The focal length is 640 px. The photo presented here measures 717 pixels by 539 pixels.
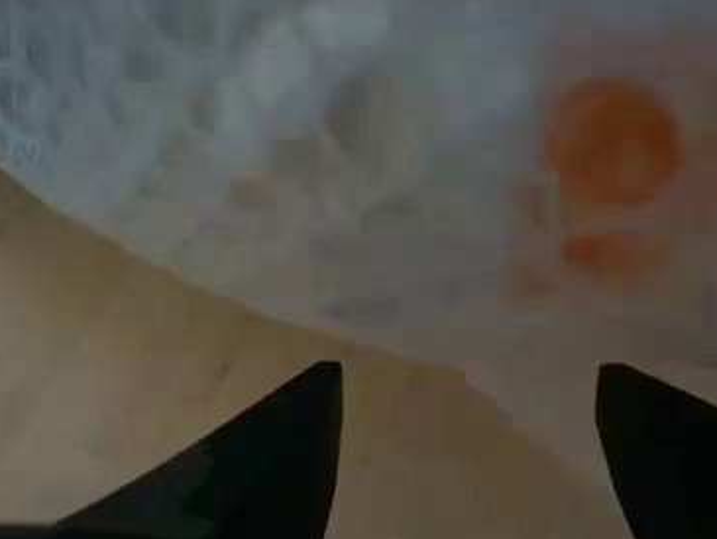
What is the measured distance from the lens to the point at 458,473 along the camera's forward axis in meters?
0.151

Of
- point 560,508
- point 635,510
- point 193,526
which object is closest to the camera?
point 193,526

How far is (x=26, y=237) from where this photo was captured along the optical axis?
20.0 centimetres

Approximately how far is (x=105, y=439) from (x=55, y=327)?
0.038 m

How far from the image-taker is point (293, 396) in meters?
0.090

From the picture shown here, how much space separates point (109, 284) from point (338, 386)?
0.369ft

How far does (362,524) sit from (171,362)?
66mm

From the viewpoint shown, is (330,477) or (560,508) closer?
(330,477)

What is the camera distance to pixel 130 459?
6.29 inches

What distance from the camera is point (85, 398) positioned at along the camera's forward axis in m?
0.169

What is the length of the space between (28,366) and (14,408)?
11 mm

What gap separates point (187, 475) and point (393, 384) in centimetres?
10.2

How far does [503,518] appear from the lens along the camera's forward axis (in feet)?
0.475

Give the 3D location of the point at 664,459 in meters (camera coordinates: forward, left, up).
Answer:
(0.079, -0.040, -0.025)

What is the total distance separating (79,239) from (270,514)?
0.154 m

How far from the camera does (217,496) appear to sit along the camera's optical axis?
62 mm

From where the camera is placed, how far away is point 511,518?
14.5 cm

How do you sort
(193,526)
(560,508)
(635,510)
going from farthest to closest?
(560,508)
(635,510)
(193,526)

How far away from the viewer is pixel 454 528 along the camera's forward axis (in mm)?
145

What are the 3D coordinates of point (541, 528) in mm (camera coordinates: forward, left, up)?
(143, -42, -60)

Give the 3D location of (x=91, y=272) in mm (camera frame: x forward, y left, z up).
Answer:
(192, 78, -1)

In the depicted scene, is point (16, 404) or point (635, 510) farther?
point (16, 404)
